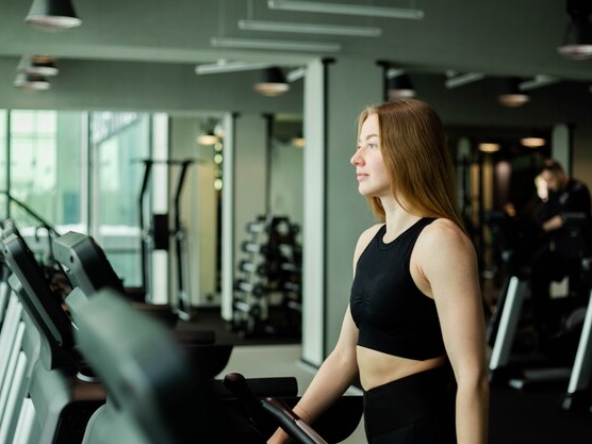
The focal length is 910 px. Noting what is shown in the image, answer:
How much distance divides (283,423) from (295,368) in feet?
19.1

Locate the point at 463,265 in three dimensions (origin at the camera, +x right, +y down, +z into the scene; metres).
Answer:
(0.31, 0.08, 1.67)

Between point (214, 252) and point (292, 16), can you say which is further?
point (214, 252)

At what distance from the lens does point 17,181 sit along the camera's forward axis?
1178 centimetres

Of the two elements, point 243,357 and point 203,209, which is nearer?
point 243,357

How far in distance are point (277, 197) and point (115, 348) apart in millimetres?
12667

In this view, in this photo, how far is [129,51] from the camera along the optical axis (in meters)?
6.96

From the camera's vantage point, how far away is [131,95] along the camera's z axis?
33.5ft

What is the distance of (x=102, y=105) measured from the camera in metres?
10.2

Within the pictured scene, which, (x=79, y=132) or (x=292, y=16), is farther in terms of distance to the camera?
(x=79, y=132)

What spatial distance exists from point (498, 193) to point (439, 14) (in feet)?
26.7

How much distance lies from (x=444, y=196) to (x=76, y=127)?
1116cm

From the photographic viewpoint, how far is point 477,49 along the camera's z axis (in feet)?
24.8

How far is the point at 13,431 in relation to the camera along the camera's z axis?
2.58 metres

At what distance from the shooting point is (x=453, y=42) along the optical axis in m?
7.49

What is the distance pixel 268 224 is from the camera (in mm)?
9784

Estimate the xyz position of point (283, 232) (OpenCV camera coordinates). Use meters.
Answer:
(-0.16, 0.14, 12.28)

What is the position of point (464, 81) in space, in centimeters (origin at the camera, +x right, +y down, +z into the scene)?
(196, -164, 1059)

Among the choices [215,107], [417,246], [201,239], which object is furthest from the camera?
[201,239]

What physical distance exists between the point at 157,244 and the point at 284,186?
315 centimetres

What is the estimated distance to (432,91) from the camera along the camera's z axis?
441 inches

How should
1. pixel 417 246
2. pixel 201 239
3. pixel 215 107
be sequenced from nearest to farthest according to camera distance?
pixel 417 246
pixel 215 107
pixel 201 239

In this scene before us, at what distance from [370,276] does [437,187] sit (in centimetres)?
22
